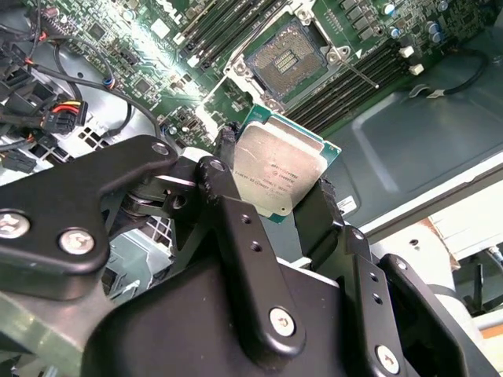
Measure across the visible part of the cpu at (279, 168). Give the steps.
Real span ≈ 4.2 cm
Endpoints: (235, 142), (311, 187)
Span in pixels = √((311 - 235)² + (187 - 142)²) = 88 px
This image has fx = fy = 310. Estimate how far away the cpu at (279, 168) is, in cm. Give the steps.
Depth = focal length × real span / span in pixels = 310 × 4.2 / 88 = 14.8 cm
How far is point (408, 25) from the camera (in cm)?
26.9
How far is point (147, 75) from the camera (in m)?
0.300
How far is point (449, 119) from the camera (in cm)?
23.6
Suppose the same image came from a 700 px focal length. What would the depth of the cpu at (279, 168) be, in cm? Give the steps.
Depth = focal length × real span / span in pixels = 700 × 4.2 / 88 = 33.4 cm
